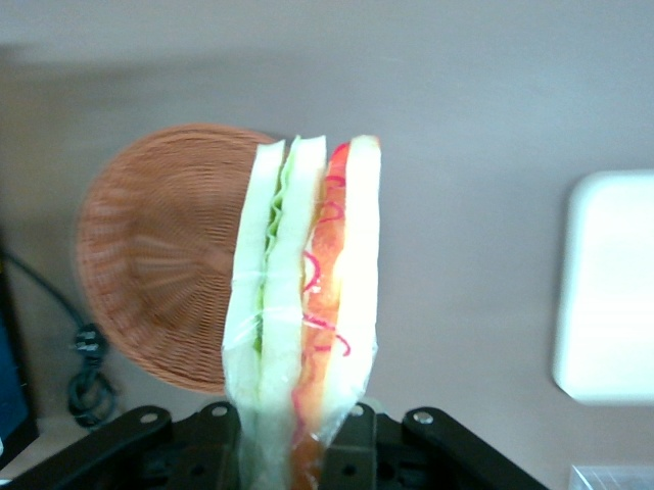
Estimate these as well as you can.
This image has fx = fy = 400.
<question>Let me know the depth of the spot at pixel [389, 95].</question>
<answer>418 millimeters.</answer>
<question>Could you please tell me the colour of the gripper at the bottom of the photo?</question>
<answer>The gripper is black.</answer>
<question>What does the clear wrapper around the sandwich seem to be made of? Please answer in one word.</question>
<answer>Plastic</answer>
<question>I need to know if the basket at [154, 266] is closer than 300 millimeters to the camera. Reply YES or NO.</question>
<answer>NO.</answer>
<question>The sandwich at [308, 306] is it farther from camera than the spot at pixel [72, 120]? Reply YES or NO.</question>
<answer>NO.</answer>
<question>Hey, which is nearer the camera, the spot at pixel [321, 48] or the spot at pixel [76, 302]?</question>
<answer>The spot at pixel [321, 48].</answer>
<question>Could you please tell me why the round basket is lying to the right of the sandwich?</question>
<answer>The round basket is actually to the left of the sandwich, not to the right.</answer>
